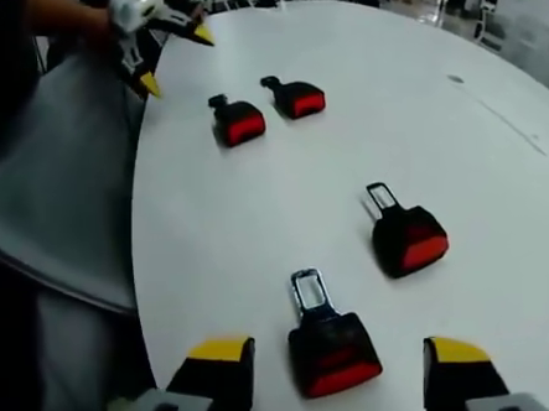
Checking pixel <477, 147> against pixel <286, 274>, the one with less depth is pixel <286, 274>.
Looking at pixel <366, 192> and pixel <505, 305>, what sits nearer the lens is pixel <505, 305>.
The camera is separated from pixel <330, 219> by 224 millimeters.
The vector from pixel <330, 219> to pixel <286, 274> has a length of 62 millimeters.
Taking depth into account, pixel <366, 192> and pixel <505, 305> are 168 millimeters apart.
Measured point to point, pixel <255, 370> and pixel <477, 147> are 360 millimeters apart.
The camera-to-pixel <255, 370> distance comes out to 154 millimeters.
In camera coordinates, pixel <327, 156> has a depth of 276 millimeters.
